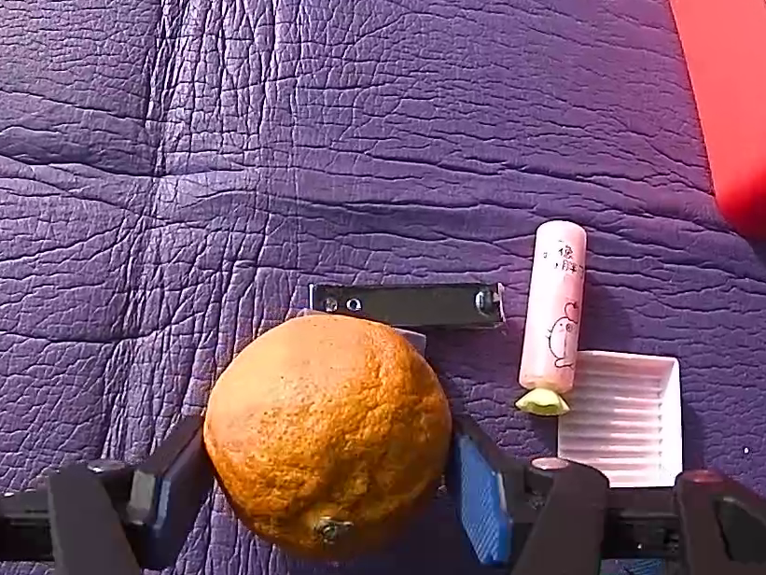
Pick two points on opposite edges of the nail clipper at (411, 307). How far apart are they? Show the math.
Physical size ≈ 5.7 cm
Edge pixels: (311, 309), (502, 307)
Apparent size = √((502 − 311)² + (309 − 307)²) = 191 px
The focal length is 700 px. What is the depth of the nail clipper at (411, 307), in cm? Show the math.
Distance from the camera = focal length × physical size / apparent size = 700 × 5.7 / 191 = 20.9 cm
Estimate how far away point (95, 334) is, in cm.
19.0
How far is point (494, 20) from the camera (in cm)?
25.9
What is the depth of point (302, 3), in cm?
24.3
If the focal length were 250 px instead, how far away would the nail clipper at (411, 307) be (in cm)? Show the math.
Distance from the camera = focal length × physical size / apparent size = 250 × 5.7 / 191 = 7.5 cm
